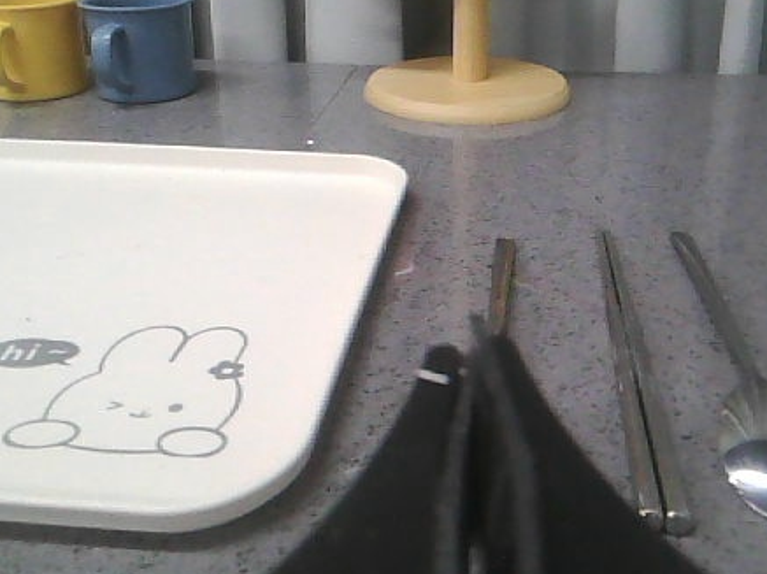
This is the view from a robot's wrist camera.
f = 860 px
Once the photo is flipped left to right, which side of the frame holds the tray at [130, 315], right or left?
right
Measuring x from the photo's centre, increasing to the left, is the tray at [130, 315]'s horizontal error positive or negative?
positive
